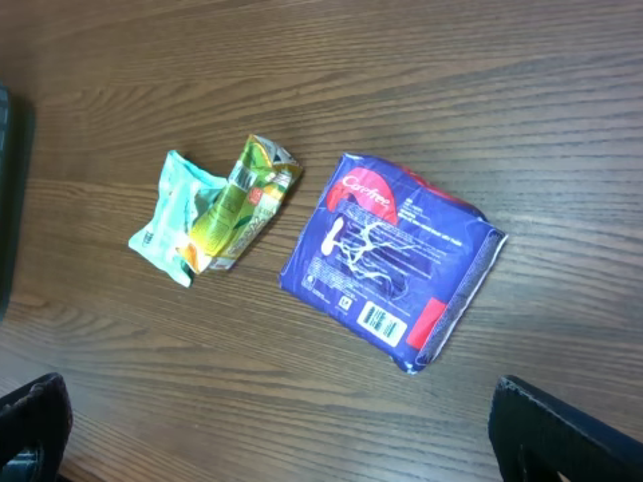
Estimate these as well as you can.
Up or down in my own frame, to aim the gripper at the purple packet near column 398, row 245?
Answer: Down.
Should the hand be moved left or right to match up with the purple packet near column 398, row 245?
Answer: Right.
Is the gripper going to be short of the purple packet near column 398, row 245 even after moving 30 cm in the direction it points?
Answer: No.
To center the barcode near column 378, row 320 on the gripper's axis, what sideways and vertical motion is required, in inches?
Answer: Right 2.8 in, down 4.4 in.
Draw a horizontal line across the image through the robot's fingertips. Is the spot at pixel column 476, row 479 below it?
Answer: Yes.
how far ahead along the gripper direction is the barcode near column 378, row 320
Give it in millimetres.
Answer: Approx. 188 mm.
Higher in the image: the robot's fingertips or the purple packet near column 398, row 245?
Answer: The purple packet near column 398, row 245.
